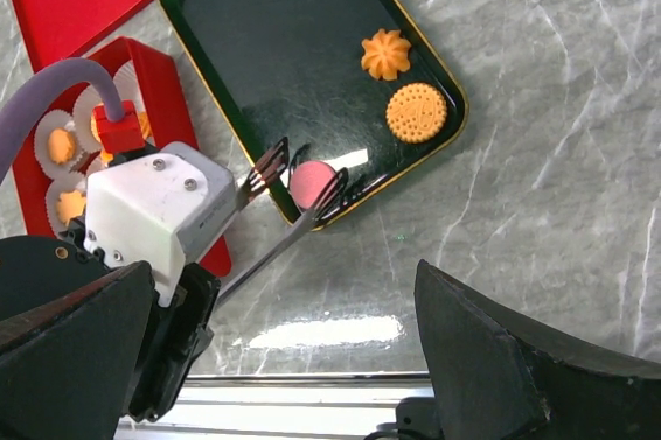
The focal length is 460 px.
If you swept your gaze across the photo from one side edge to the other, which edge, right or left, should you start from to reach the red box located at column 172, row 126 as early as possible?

left

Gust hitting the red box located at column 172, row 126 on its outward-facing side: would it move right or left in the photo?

right

